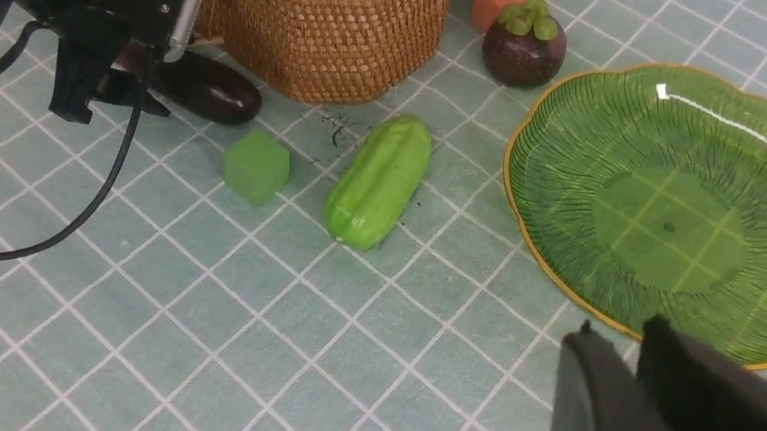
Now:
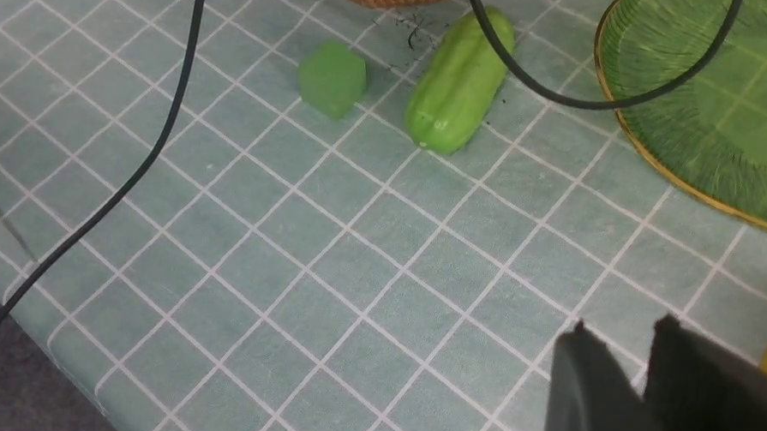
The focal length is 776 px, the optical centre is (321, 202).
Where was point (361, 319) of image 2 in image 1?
[264, 410]
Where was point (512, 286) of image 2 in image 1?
[415, 386]
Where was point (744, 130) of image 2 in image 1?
[636, 252]
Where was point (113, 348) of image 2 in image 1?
[2, 426]
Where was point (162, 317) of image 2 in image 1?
[57, 397]
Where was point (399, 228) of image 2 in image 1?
[310, 320]
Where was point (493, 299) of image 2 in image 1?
[396, 398]
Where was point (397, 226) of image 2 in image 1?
[308, 318]
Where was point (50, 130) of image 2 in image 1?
out of view
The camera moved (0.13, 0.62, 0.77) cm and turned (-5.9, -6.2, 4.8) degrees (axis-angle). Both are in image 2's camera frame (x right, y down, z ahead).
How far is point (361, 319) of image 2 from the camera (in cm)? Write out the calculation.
Same point in image 1: (264, 410)
Lens distortion: small
Without the rotation = (264, 410) rotated by (5.9, 6.2, -4.8) degrees = (362, 327)
Shift in y = 327 - 319 = 8 px, too small to triangulate
Estimated depth ≈ 47.9 cm
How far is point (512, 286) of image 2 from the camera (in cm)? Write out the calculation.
Same point in image 1: (415, 386)
Lens distortion: small
Without the rotation = (415, 386) rotated by (5.9, 6.2, -4.8) degrees = (511, 294)
Shift in y = 294 - 286 = 8 px, too small to triangulate
Estimated depth ≈ 48.1 cm
